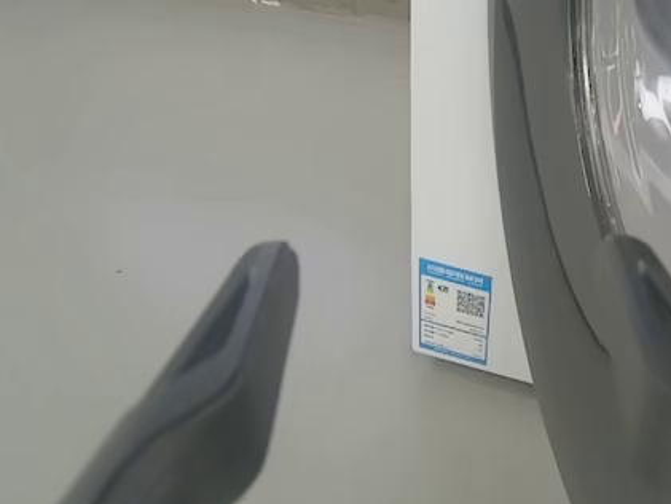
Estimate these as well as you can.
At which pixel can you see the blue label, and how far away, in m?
<455, 315>, 0.702 m

